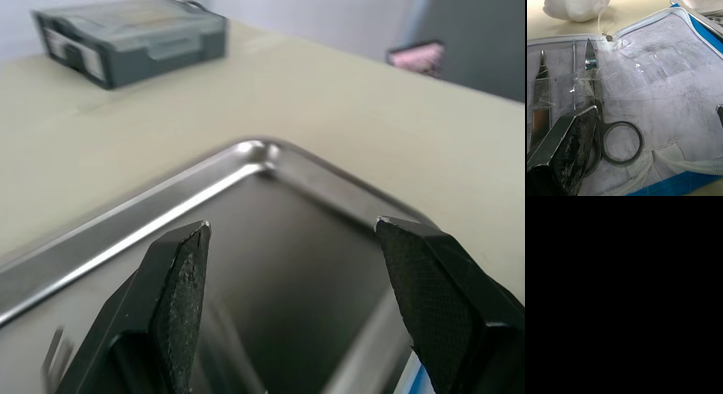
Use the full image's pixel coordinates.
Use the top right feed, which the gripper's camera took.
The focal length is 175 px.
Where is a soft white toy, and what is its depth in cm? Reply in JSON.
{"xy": [577, 4], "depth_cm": 20.9}
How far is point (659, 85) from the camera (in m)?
0.127
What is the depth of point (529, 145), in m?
0.099
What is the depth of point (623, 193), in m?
0.080
